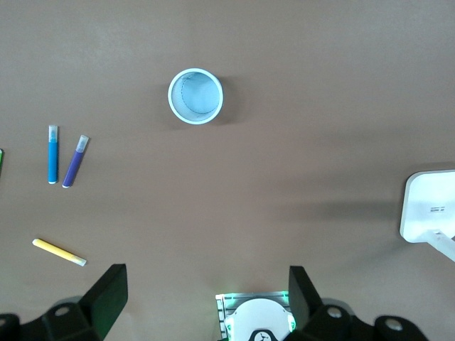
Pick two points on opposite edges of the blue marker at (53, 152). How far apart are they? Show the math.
Actual size ≈ 13.1 cm
Edge pixels: (53, 125), (53, 183)
Size in the image = 183 − 125 = 58 px
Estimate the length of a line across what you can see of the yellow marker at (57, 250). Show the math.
Actual size ≈ 13.6 cm
Edge pixels: (33, 240), (85, 263)
Size in the image = √((85 − 33)² + (263 − 240)²) = 57 px
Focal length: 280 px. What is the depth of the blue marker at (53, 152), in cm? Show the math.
Depth = focal length × actual size ÷ size in the image = 280 × 13.1 ÷ 58 = 63.2 cm
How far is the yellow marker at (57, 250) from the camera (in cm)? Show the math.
Depth = focal length × actual size ÷ size in the image = 280 × 13.6 ÷ 57 = 66.8 cm
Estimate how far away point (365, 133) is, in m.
0.562
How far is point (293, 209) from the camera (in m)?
0.625
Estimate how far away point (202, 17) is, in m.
0.499
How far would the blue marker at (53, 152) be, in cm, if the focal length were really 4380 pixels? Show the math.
Depth = focal length × actual size ÷ size in the image = 4380 × 13.1 ÷ 58 = 989.3 cm
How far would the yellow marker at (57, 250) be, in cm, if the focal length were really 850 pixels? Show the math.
Depth = focal length × actual size ÷ size in the image = 850 × 13.6 ÷ 57 = 202.8 cm
